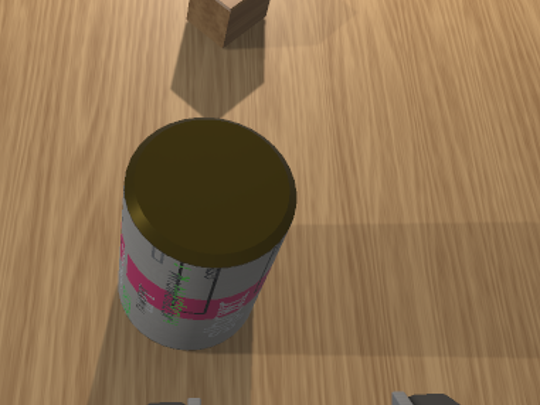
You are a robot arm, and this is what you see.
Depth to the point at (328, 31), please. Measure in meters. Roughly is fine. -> 0.53 m.
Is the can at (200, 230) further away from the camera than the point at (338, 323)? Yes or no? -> No.
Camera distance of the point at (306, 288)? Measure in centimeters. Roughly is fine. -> 43 cm.
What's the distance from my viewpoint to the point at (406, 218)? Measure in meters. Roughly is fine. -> 0.46 m.
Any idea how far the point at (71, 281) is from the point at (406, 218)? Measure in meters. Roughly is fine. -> 0.20 m.
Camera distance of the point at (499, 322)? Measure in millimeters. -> 439 mm.
